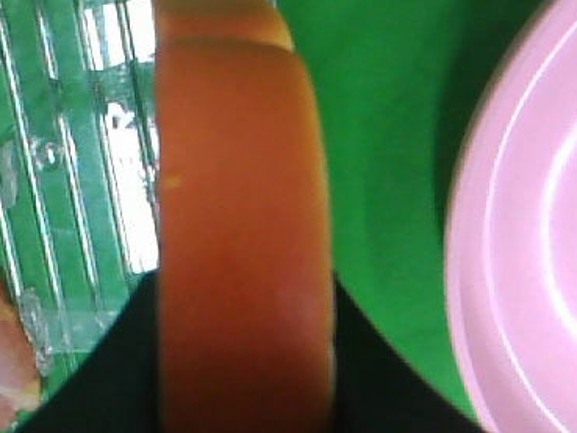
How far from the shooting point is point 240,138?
0.272ft

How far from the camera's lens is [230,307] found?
8.1 centimetres

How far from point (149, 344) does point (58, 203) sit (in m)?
0.133

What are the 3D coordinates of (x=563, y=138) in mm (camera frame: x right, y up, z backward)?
(72, 21, -209)

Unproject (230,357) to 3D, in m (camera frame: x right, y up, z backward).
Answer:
(-0.006, -0.014, -0.081)

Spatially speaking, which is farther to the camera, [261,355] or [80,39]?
[80,39]

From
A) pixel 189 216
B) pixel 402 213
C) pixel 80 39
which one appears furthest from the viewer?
pixel 402 213

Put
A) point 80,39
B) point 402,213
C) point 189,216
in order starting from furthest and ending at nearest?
point 402,213 > point 80,39 > point 189,216

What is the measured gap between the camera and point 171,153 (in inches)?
3.21

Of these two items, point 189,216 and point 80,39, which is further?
point 80,39

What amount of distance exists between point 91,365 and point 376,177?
13.9 cm

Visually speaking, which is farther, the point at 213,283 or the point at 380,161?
the point at 380,161

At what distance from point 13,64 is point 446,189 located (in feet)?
0.409

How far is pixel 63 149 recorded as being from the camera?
0.695 feet

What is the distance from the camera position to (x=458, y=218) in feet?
0.636

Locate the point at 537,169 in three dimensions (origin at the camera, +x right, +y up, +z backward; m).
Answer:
(0.066, 0.013, -0.212)

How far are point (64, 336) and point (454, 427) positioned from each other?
171 mm

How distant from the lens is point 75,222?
21.9 cm

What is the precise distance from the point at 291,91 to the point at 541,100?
0.132 metres

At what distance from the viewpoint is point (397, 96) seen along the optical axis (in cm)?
21.0

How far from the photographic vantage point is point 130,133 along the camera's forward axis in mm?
211

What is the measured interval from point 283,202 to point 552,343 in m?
0.168

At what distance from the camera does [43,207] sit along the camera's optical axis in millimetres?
217
